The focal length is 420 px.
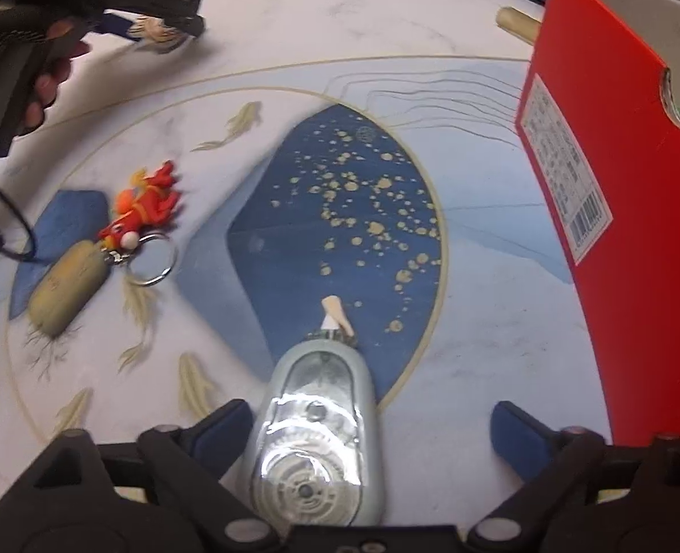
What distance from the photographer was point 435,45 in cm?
29.1

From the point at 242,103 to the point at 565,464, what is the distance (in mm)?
268

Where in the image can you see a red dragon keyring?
[144,211]

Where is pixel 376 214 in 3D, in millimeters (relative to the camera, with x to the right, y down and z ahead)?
(18, -30, 207)

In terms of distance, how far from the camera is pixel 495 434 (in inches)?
5.09

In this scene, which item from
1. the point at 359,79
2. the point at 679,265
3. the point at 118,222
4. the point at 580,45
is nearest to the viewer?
the point at 679,265

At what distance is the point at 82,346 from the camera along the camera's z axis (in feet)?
0.592

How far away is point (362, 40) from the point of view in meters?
0.297

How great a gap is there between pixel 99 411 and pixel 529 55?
37.4 cm

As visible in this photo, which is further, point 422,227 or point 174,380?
point 422,227

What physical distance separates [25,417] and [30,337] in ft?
0.144

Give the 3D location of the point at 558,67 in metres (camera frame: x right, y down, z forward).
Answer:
(0.103, -0.105, 0.170)

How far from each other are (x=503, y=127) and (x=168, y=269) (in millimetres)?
208

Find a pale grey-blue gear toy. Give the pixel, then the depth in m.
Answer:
[316, 445], 0.131 m

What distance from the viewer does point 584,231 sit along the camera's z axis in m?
0.169

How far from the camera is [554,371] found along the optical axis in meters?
0.161

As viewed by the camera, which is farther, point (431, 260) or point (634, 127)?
point (431, 260)

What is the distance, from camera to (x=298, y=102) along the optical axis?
0.257 metres

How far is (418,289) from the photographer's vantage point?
0.185 metres
